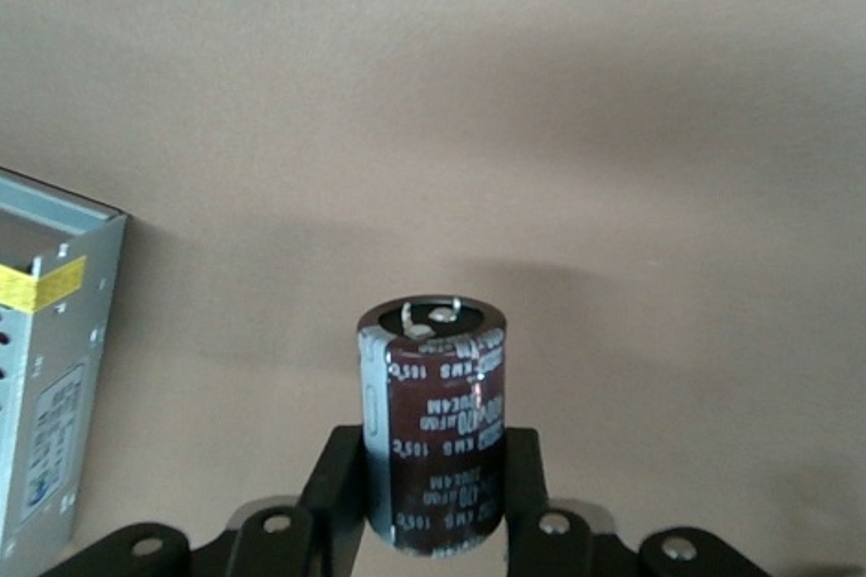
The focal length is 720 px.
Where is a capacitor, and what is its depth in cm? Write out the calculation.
Location: (432, 349)
Edge pixels: (432, 297), (432, 555)
Span in pixels = 555 - 297 = 258 px
True span ≈ 5.2 cm
Distance = focal length · true span / span in pixels = 720 · 5.2 / 258 = 14.5 cm
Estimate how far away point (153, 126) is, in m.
0.202
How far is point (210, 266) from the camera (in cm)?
21.3
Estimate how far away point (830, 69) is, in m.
0.179
